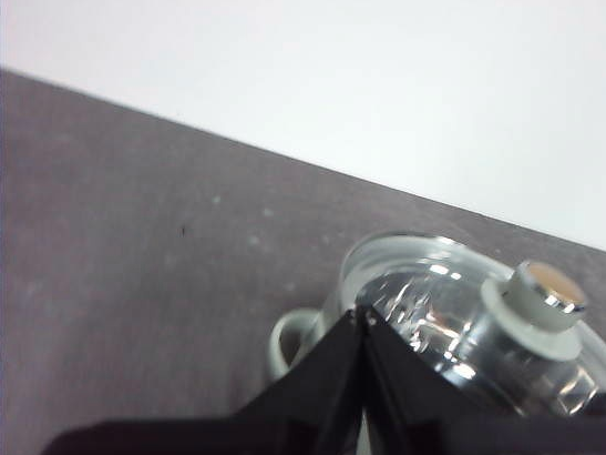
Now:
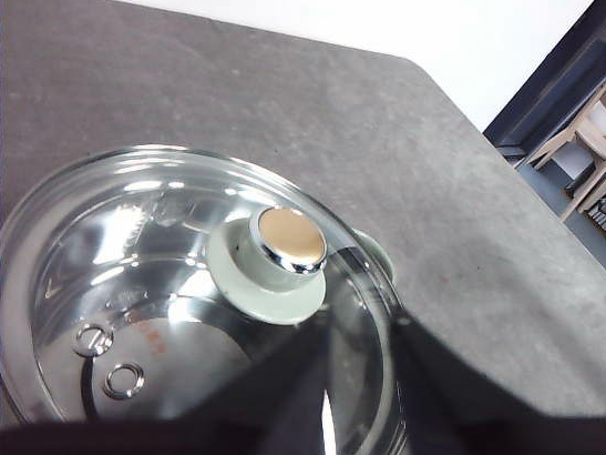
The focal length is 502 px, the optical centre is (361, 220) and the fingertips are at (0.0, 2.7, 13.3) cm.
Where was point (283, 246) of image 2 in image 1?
[549, 287]
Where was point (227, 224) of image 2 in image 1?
[497, 281]
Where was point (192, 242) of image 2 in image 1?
[464, 323]
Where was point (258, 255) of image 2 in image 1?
[526, 290]
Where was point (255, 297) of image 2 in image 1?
[524, 329]
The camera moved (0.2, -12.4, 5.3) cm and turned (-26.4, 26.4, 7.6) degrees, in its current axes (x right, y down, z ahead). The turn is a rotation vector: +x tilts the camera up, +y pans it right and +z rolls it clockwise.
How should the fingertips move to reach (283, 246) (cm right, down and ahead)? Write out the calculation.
Same point in image 1: (549, 287)
Lens distortion: small
With the camera's turn undone = (549, 287) rotated by (26.4, -26.4, -7.6) degrees = (300, 38)
Shift in y = 38 - 246 = -208 px
Pixels from centre = 38 - 220 = -182 px
Depth = (focal length * move down - pixels from centre * move ahead) / shift = (502 * (-12.4) - (-182) * 5.3) / (-208) = (-6224.8 - (-964.6)) / (-208) = -5260.2 / (-208) = 25.3 cm
Right of the camera = (x - centre x) * depth / focal length = (283 - 361) * 25.3 / 502 = -3.9 cm
Down from the camera = (y - centre y) * depth / focal length = (246 - 220) * 25.3 / 502 = 1.3 cm
From the fingertips = (right, down, depth) - fingertips = (-3.9, 1.3, 25.3) - (0.0, 2.7, 13.3) = (-3.9, -1.4, 12.0) cm
Between the fingers? no
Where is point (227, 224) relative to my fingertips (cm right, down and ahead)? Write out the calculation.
Same point in image 1: (497, 281)
Lens distortion: small
With the camera's turn undone = (497, 281) rotated by (26.4, -26.4, -7.6) degrees = (249, 36)
Shift in y = 36 - 224 = -188 px
Pixels from centre = 36 - 220 = -184 px
Depth = (focal length * move down - pixels from centre * move ahead) / shift = (502 * (-12.4) - (-184) * 5.3) / (-188) = (-6224.8 - (-975.2)) / (-188) = -5249.6 / (-188) = 27.9 cm
Right of the camera = (x - centre x) * depth / focal length = (227 - 361) * 27.9 / 502 = -7.4 cm
Down from the camera = (y - centre y) * depth / focal length = (224 - 220) * 27.9 / 502 = 0.2 cm
From the fingertips = (right, down, depth) - fingertips = (-7.4, 0.2, 27.9) - (0.0, 2.7, 13.3) = (-7.4, -2.5, 14.6) cm
Between the fingers? no
